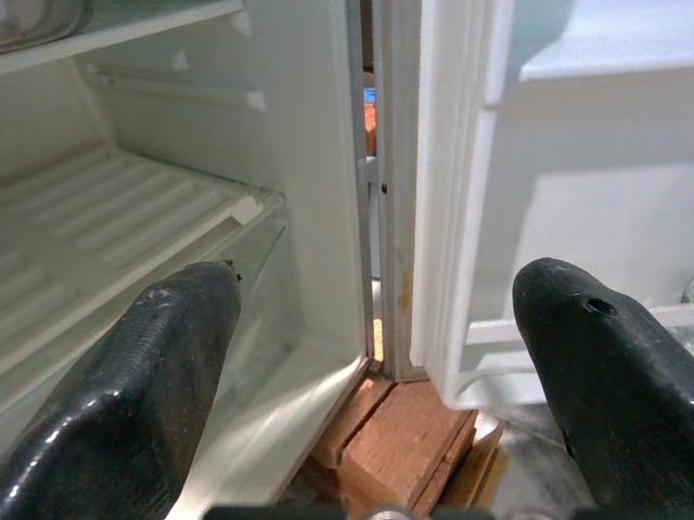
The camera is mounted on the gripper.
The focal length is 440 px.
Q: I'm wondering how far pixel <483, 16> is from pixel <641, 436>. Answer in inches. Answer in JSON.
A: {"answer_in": 9.1}
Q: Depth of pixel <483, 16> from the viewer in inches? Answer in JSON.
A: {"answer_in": 9.2}
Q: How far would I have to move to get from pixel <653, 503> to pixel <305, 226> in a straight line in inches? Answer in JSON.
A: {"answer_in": 16.9}
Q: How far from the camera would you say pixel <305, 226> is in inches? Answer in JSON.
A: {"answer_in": 18.7}
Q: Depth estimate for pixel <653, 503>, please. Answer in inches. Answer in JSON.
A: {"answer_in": 2.4}
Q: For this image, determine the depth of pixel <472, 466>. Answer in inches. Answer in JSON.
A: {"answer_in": 25.7}
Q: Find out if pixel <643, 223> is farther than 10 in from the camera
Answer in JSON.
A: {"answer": true}
